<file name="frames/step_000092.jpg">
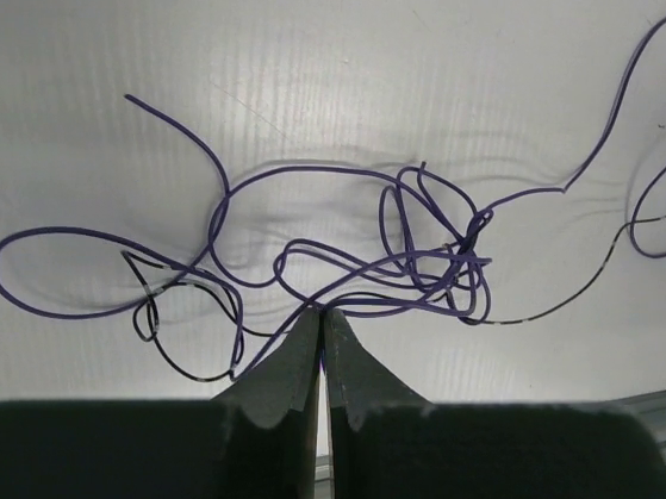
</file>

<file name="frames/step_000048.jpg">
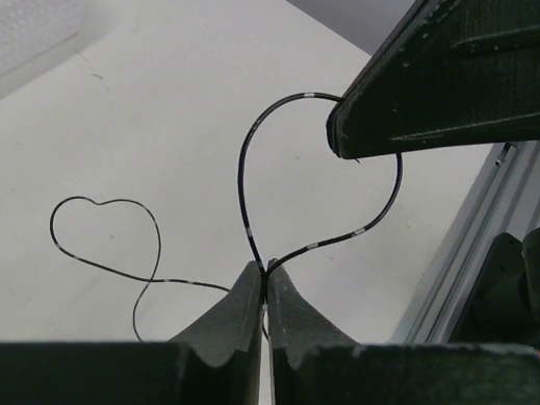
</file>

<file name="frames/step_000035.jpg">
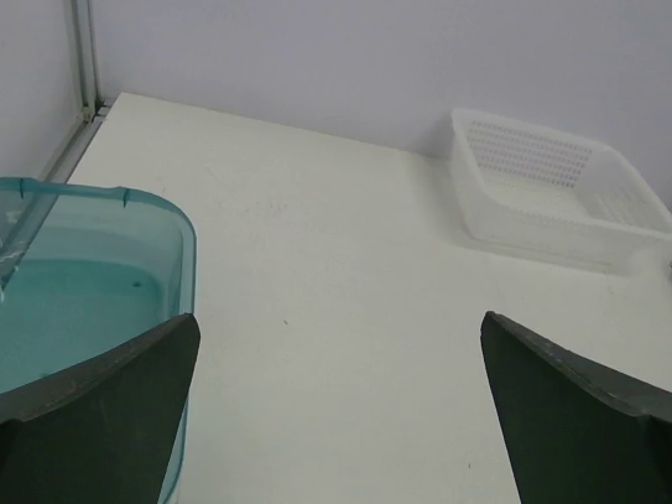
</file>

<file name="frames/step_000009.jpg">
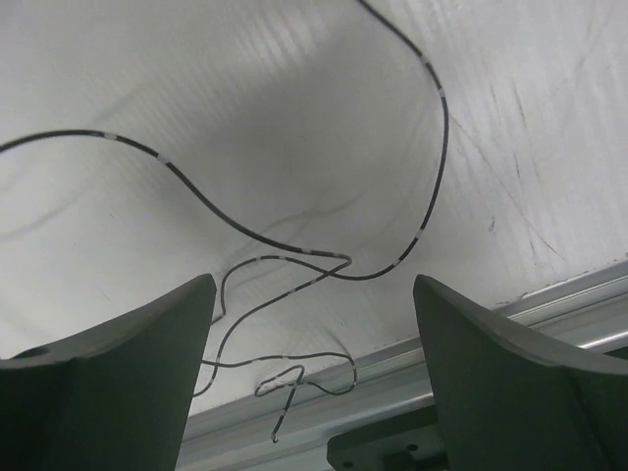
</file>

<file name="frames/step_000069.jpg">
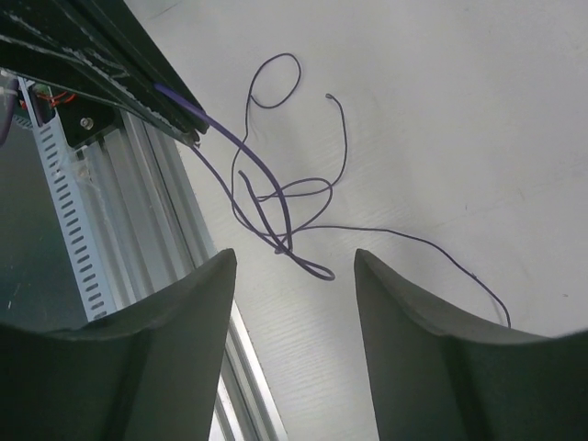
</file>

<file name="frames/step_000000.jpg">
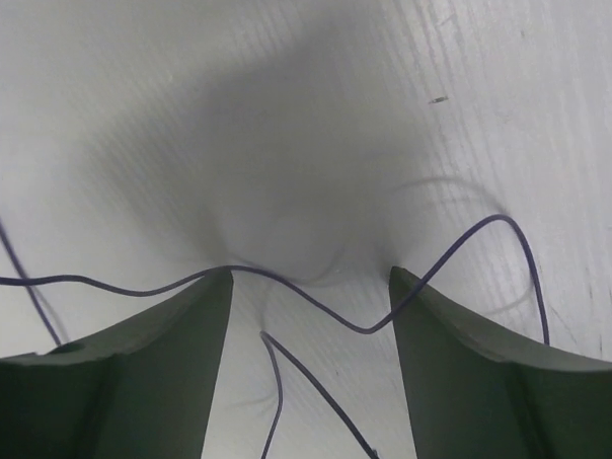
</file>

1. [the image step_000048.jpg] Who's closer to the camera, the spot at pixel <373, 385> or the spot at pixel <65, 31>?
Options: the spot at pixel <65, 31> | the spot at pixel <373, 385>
the spot at pixel <373, 385>
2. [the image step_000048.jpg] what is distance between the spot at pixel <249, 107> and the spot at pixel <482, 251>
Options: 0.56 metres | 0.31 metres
0.31 metres
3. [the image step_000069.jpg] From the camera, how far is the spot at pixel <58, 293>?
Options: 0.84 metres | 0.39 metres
0.39 metres
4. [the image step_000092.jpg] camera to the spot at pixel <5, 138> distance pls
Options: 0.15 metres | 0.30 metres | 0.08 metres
0.15 metres
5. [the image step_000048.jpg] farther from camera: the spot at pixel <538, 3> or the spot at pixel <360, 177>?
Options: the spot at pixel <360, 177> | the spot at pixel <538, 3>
the spot at pixel <360, 177>
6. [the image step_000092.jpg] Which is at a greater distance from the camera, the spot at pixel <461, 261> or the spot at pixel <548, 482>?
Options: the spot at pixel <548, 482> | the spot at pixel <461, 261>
the spot at pixel <461, 261>
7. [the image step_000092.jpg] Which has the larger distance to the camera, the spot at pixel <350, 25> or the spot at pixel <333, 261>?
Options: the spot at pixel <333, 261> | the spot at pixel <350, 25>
the spot at pixel <333, 261>
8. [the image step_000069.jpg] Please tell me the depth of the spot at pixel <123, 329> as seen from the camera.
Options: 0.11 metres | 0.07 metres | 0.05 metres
0.07 metres
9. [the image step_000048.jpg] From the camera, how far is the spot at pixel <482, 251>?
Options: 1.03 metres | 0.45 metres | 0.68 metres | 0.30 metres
0.45 metres
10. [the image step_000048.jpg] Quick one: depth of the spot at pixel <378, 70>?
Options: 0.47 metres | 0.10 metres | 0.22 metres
0.10 metres
